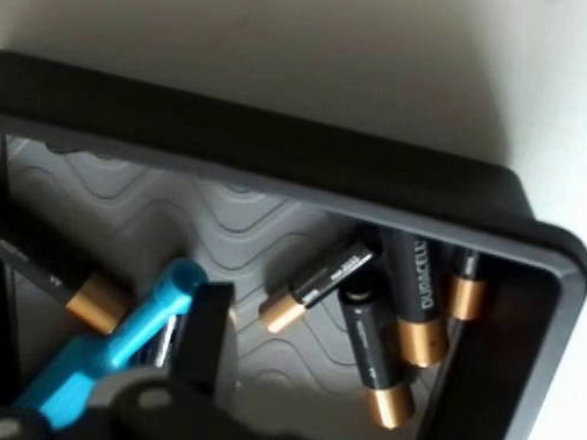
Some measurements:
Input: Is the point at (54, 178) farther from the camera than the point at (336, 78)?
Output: yes
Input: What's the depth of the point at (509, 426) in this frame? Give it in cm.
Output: Its depth is about 20.8 cm.
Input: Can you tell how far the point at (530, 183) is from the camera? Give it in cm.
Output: Approximately 22.6 cm.
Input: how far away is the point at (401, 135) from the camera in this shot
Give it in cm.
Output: Somewhere near 22.4 cm.
